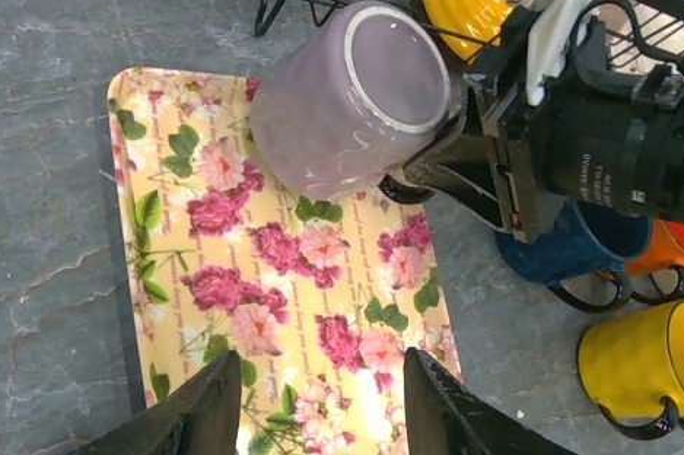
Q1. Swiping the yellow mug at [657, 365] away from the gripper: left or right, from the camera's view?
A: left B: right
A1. B

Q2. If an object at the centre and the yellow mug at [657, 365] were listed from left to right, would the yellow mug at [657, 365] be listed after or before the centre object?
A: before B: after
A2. B

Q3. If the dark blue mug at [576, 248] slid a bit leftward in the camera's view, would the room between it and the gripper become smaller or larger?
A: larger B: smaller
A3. B

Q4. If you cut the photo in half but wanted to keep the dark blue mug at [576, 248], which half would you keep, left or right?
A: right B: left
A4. A

